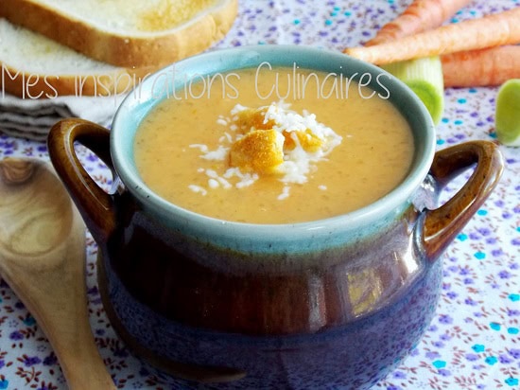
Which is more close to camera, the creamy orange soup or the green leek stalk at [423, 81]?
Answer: The creamy orange soup
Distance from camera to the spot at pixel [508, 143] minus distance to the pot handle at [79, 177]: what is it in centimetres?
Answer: 15.8 cm
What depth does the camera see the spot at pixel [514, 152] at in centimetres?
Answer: 52.6 cm
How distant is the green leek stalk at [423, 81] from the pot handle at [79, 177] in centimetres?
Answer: 23.5 cm
